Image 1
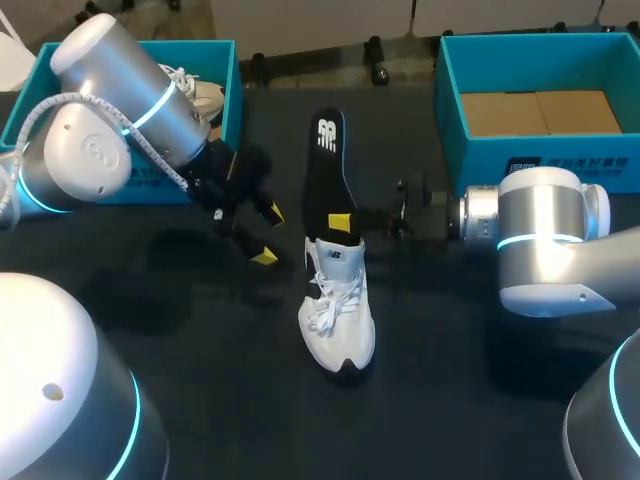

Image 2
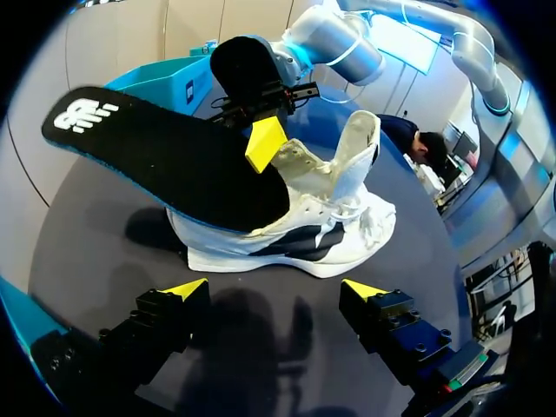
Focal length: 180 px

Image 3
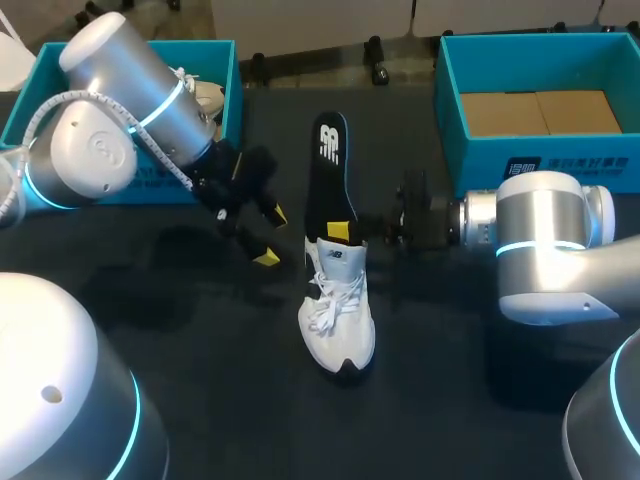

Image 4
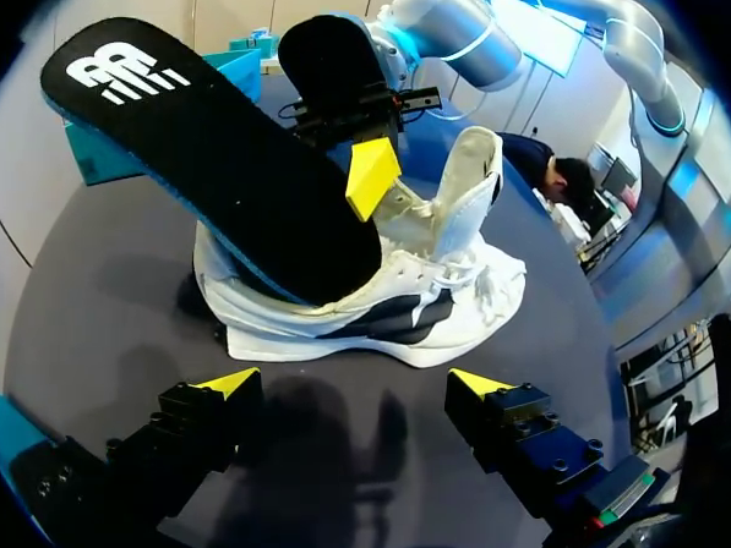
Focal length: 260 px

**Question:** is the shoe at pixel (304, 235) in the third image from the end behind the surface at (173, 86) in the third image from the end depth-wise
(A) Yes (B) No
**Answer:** B

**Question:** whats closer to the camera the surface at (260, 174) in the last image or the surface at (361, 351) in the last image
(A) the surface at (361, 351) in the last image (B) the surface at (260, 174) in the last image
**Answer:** B

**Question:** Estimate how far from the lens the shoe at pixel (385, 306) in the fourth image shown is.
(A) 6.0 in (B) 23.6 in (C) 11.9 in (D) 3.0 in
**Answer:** A

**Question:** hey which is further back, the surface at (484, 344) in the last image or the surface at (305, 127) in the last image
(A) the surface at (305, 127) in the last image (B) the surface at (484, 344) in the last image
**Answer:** B

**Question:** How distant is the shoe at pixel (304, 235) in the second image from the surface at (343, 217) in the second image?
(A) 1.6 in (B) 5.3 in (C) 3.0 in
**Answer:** A

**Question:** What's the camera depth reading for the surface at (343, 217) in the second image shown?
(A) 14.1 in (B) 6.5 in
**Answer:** B

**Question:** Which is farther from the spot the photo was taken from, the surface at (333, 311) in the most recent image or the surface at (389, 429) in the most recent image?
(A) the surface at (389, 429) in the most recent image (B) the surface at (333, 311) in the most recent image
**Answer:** A

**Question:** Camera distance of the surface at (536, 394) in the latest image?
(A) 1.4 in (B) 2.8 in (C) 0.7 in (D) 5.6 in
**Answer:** B

